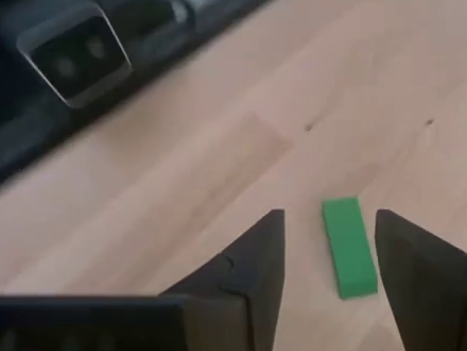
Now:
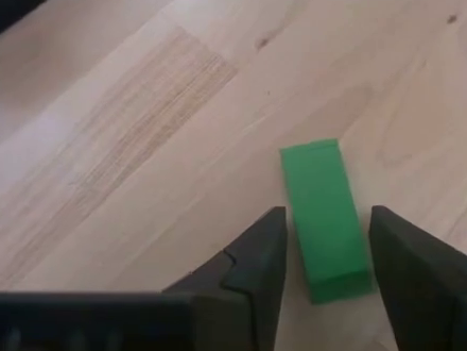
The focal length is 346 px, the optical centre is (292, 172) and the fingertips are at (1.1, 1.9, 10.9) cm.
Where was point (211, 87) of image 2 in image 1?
[271, 159]
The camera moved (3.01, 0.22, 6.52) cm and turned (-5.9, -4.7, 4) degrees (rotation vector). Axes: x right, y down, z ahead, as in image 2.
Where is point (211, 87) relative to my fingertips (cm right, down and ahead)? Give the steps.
Same point in image 1: (271, 159)
Lens distortion: small
Corrected for the turn = (271, 159) rotated by (5.9, 4.7, -4) degrees = (297, 124)
Disparity in x = 297 - 211 = 86 px
Pixels from centre = 297 - 292 = 5 px
Depth = (focal length * move right - pixels from centre * move ahead) / disparity = (346 * 3.01 - 5 * 6.52) / 86 = (1041.46 - 32.6) / 86 = 1008.86 / 86 = 11.7 cm
Right of the camera = (x - centre x) * depth / focal length = (211 - 292) * 11.7 / 346 = -2.7 cm
Down from the camera = (y - centre y) * depth / focal length = (87 - 172) * 11.7 / 346 = -2.9 cm
Offset = (right, down, depth) - fingertips = (-2.7, -2.9, 11.7) - (1.1, 1.9, 10.9) = (-3.8, -4.8, 0.8) cm
Between the fingers? no
